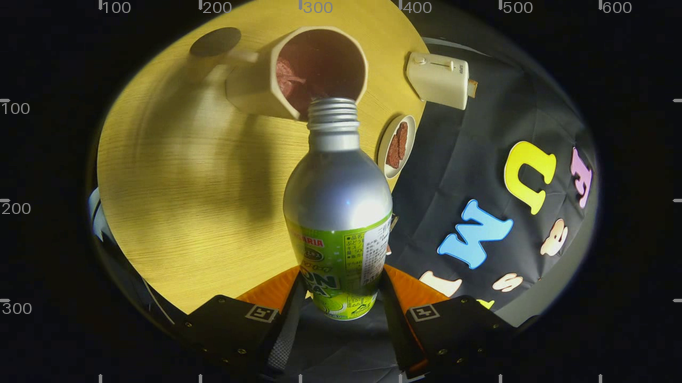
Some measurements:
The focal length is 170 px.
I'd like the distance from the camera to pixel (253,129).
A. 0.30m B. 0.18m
B

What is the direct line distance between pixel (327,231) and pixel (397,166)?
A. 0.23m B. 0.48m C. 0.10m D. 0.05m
B

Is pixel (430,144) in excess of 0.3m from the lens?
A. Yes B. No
A

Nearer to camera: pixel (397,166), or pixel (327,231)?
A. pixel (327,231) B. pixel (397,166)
A

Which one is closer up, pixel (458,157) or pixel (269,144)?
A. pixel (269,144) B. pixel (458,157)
A

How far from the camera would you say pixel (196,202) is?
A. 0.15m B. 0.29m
A

